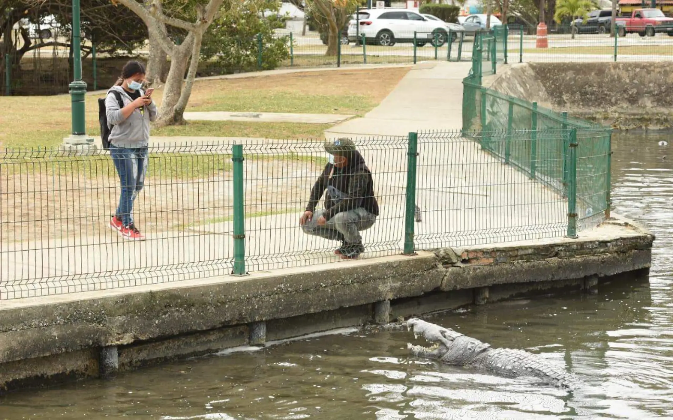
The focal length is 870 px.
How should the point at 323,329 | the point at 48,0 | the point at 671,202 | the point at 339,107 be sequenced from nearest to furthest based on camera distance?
the point at 323,329
the point at 671,202
the point at 339,107
the point at 48,0

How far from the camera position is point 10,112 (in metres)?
20.9

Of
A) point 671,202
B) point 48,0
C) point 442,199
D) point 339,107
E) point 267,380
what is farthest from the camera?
point 48,0

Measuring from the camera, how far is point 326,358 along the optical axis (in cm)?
759

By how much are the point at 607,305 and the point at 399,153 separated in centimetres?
604

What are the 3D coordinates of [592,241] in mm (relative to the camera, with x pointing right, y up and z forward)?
(2921, -362, 9938)

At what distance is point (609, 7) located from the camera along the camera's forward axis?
68500 mm

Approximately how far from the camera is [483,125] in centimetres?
1648

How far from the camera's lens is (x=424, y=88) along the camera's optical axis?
2527 cm

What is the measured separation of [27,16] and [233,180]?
82.3 ft

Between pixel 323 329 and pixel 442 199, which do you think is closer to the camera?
pixel 323 329

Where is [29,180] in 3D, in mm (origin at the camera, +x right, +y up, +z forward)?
(-4165, 407, 11812)

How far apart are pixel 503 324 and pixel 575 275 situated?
4.85 ft

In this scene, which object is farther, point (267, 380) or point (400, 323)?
point (400, 323)

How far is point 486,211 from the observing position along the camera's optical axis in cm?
1015

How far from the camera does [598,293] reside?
10008 mm

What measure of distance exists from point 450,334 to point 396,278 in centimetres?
105

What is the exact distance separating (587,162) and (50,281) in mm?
6619

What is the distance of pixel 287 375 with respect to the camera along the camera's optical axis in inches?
281

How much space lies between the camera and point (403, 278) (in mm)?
8570

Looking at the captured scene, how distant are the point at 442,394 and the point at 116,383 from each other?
2.57 metres

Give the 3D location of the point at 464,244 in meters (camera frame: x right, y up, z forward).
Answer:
(1.37, -0.36, 9.27)

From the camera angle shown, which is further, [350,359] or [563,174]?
[563,174]
